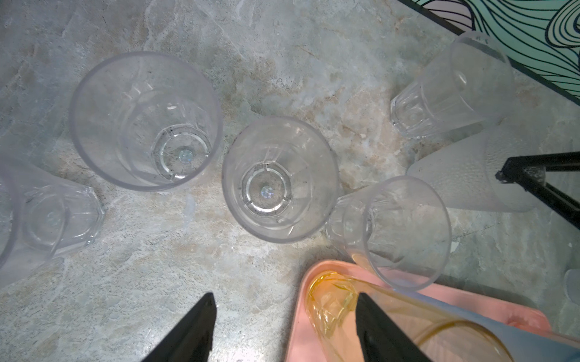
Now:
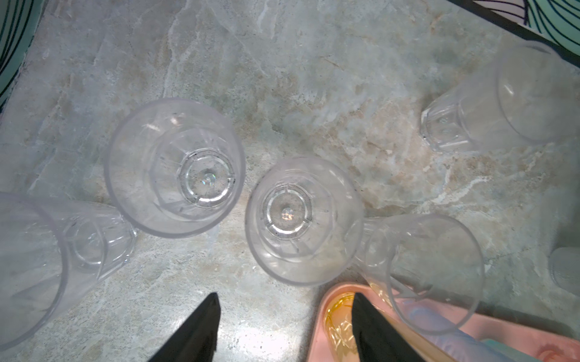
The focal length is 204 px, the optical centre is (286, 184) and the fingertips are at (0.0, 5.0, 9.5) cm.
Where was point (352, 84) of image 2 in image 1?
[327, 73]
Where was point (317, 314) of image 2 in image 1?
[298, 294]
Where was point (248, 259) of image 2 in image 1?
[226, 239]
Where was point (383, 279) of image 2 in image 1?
[363, 252]
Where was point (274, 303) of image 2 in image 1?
[254, 284]
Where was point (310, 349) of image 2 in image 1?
[291, 331]
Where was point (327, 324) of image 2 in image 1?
[309, 302]
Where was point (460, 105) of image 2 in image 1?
[422, 89]
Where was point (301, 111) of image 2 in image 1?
[280, 94]
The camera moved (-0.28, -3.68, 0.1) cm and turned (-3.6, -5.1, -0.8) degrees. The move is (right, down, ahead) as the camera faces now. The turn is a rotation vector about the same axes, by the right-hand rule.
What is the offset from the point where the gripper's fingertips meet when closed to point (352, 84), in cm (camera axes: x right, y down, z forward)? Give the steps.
In image 1: (327, 73)
Lens distortion: small
Corrected for the turn = (327, 73) rotated by (3.6, 5.1, 0.8) degrees = (350, 54)
Shift in y = 54 - 84 = -30 px
Pixels from centre = 54 - 184 = -130 px
Depth = (focal length × move down - pixels from centre × move ahead) / shift = (204 × (-3.68) - (-130) × 0.1) / (-30) = (-750.72 - (-13)) / (-30) = -737.72 / (-30) = 24.6 cm
Right of the camera ≈ 8.0 cm
Down from the camera ≈ -11.3 cm
Offset = (right, down, depth) - fingertips = (8.0, -11.3, 24.6) - (0.0, 5.0, 9.5) = (8.0, -16.3, 15.1) cm
Between the fingers? no
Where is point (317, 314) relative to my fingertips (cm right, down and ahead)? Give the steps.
In image 1: (298, 294)
Lens distortion: small
Corrected for the turn = (298, 294) rotated by (3.6, 5.1, 0.8) degrees = (314, 279)
Shift in y = 279 - 314 = -35 px
Pixels from centre = 279 - 184 = 95 px
Depth = (focal length × move down - pixels from centre × move ahead) / shift = (204 × (-3.68) - 95 × 0.1) / (-35) = (-750.72 - 9.5) / (-35) = -760.22 / (-35) = 21.7 cm
Right of the camera ≈ 3.4 cm
Down from the camera ≈ 13.1 cm
Offset = (right, down, depth) - fingertips = (3.4, 13.1, 21.7) - (0.0, 5.0, 9.5) = (3.4, 8.1, 12.2) cm
Between the fingers? no
